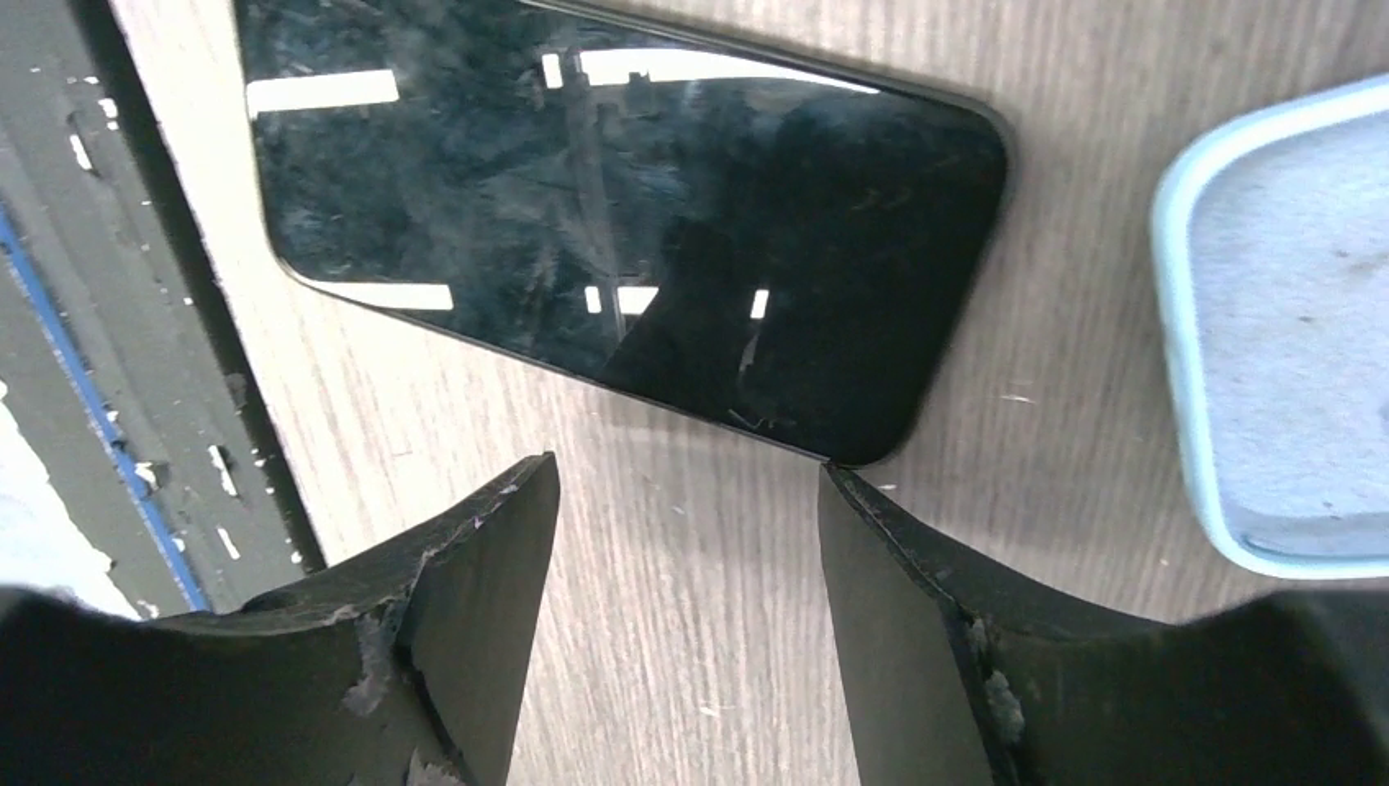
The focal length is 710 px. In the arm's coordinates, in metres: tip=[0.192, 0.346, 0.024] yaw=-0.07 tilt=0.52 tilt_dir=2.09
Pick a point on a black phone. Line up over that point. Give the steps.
Black phone: pixel (682, 212)
Going straight down, the gripper lands at: (700, 448)
Gap right in the image ≈ -0.001 m
Gap up in the image ≈ 0.054 m
Image right, in the arm's axes = (cos(yaw), sin(yaw)) = (cos(-0.07), sin(-0.07)) = (0.998, -0.070)
Image up, in the arm's axes = (-sin(yaw), cos(yaw)) = (0.070, 0.998)
Move = gap right × image right + gap up × image up = -0.001 × (0.998, -0.070) + 0.054 × (0.070, 0.998) = (0.003, 0.054) m
New position = tip + move = (0.192, 0.346) + (0.003, 0.054) = (0.195, 0.400) m
Length of the move = √(0.003² + 0.054²) = 0.054 m
Lined up already (within 0.02 m)? 0.054 ≥ 0.02, so no
